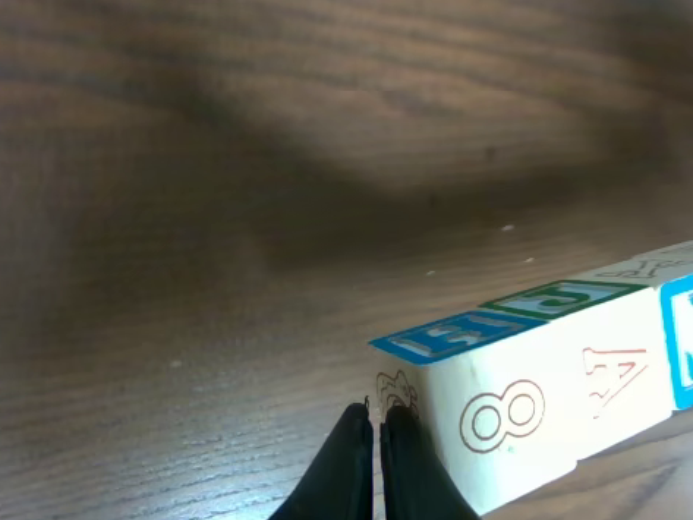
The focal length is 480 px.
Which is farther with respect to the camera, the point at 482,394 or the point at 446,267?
the point at 446,267

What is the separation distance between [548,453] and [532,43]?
0.698 ft

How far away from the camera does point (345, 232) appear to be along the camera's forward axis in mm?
188

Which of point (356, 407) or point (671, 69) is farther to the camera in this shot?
point (671, 69)

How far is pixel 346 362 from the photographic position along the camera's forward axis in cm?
18.0

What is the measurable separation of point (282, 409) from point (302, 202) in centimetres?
7.6

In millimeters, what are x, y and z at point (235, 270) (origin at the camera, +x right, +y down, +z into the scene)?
(-39, 4, 173)

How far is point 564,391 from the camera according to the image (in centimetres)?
9.1

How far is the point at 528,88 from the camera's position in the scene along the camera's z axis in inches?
8.97

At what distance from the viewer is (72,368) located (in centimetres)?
15.3

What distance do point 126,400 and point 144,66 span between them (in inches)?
4.50

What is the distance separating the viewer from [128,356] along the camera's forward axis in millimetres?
158

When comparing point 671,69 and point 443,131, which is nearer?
point 443,131

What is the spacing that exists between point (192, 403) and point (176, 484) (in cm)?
2.6

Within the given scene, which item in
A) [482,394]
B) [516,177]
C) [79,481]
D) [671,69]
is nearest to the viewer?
[482,394]

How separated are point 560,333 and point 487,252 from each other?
0.118 meters

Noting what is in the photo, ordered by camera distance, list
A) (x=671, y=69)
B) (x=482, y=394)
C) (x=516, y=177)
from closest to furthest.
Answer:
(x=482, y=394)
(x=516, y=177)
(x=671, y=69)

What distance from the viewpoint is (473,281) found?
203mm

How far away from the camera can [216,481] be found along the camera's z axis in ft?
0.528

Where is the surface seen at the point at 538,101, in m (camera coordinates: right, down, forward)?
(0.095, -0.078, 0.229)

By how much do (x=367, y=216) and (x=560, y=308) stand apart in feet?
0.334

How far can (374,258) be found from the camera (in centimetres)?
19.0

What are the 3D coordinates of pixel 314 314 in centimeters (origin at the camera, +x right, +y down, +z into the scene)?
(-1.2, 2.0, 17.9)
